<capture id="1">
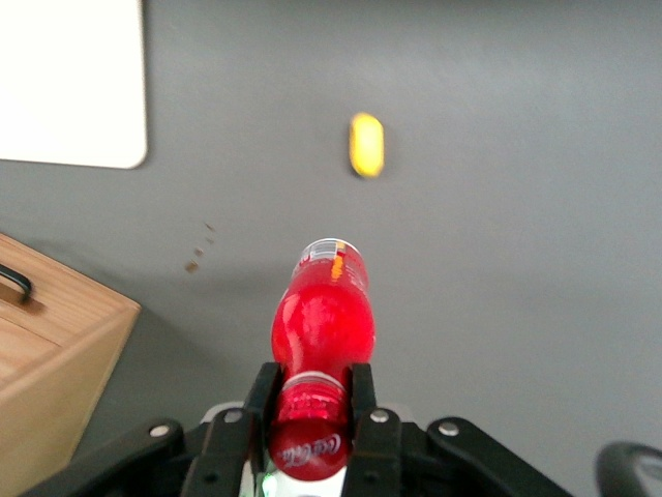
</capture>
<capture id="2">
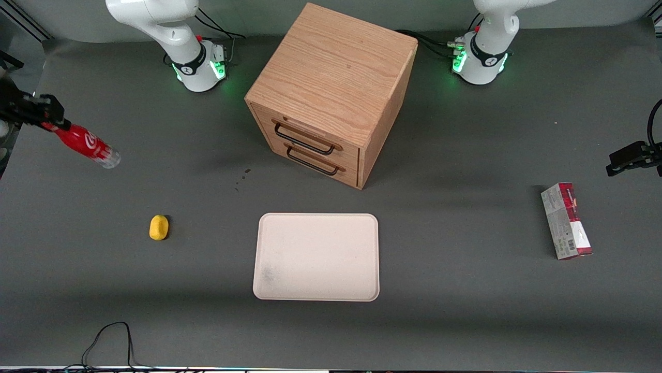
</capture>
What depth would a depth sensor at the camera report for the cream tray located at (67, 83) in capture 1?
I'd say 57.7 centimetres.

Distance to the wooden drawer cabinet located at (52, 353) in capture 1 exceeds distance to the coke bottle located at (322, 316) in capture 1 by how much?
30.4 centimetres behind.

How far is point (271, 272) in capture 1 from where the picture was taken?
It's roughly 64.0 centimetres from the lens.

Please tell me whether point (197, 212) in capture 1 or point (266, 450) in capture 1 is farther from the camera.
Point (197, 212) in capture 1, I'd say.

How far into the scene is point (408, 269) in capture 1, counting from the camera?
Maybe 63.5 centimetres.

